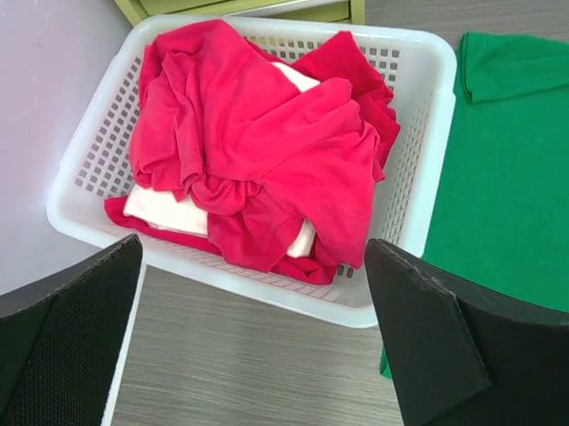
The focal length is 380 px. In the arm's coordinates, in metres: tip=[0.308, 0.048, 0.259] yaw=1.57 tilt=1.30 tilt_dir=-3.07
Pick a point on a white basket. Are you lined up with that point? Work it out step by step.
White basket: pixel (415, 62)
Spot straight below the gripper: (307, 298)
Gap right in the image ≈ 0.109 m
Gap up in the image ≈ 0.209 m
Image right, in the arm's axes = (cos(yaw), sin(yaw)) = (cos(1.57), sin(1.57)) = (0.001, 1.000)
Image up, in the arm's axes = (-sin(yaw), cos(yaw)) = (-1.000, 0.001)
Move = gap right × image right + gap up × image up = 0.109 × (0.001, 1.000) + 0.209 × (-1.000, 0.001) = (-0.209, 0.109) m
Target = tip + move = (0.308, 0.048) + (-0.209, 0.109) = (0.099, 0.157) m
Length of the move = √((-0.209)² + 0.109²) = 0.236 m
Lined up (within 0.02 m)? 0.236 ≥ 0.02, so no
